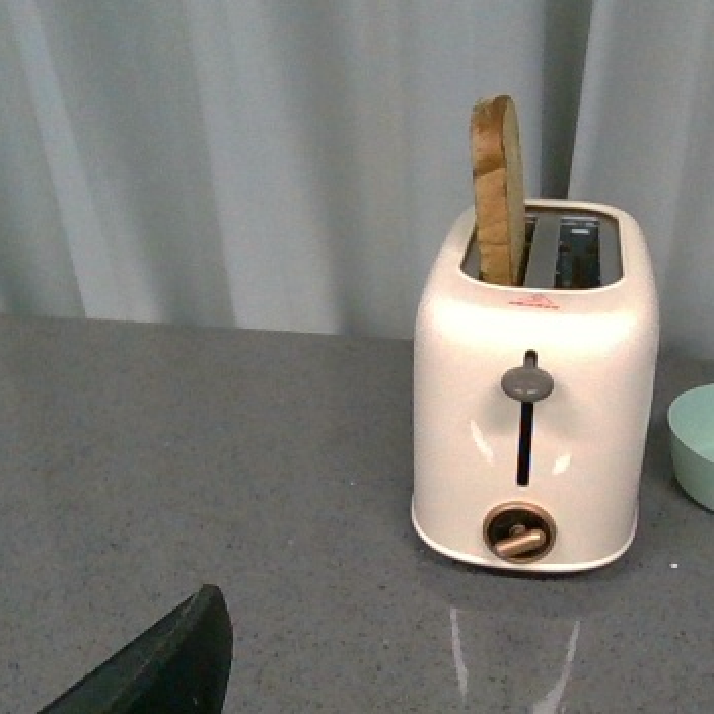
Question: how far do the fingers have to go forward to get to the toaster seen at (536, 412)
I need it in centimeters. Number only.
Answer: 27.2

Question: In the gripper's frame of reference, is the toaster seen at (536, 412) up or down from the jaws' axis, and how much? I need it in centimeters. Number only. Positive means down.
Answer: 11.1

